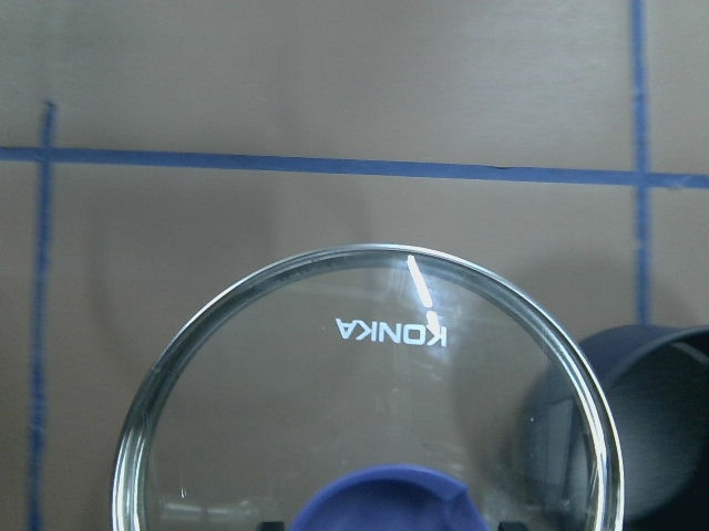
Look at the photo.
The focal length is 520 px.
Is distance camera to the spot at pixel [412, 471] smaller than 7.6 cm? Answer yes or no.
No
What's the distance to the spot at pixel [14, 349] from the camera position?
The photo places the spot at pixel [14, 349] at a depth of 33.8 cm.
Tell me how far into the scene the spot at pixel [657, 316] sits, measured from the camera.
The distance between the camera and the spot at pixel [657, 316] comes out to 34.4 cm.
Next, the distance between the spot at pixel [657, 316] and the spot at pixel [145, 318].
As the crow flies, the spot at pixel [657, 316] to the spot at pixel [145, 318] is 34.0 cm.
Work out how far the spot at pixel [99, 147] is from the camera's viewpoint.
In camera coordinates, the spot at pixel [99, 147] has a depth of 34.3 cm.
